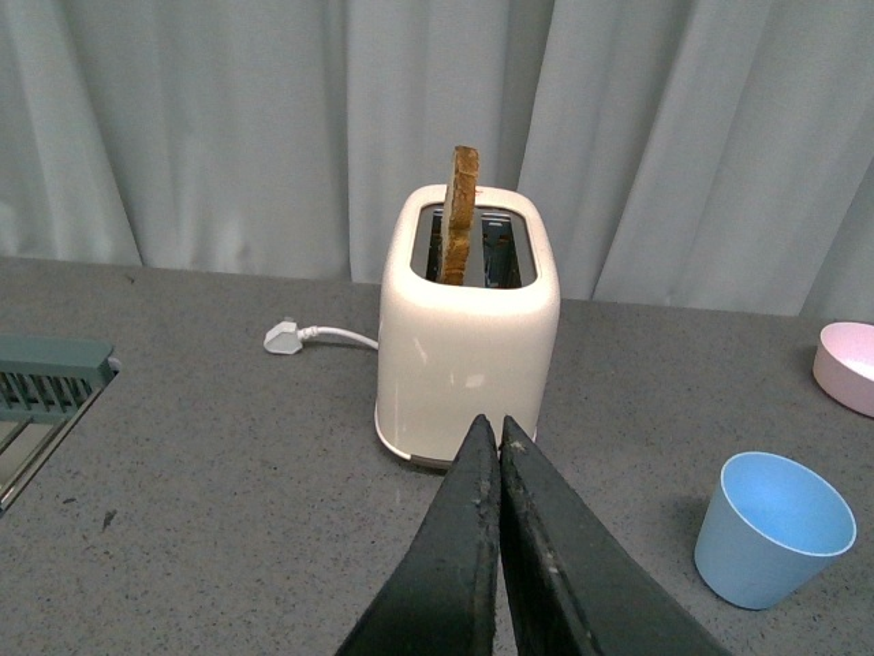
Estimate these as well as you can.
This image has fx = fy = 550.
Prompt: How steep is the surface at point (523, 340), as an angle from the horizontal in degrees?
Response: Approximately 86 deg.

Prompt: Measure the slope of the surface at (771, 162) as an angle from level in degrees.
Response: Approximately 89 deg.

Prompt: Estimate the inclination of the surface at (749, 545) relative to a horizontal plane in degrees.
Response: Approximately 79 deg.

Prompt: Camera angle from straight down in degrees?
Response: Approximately 56 deg.

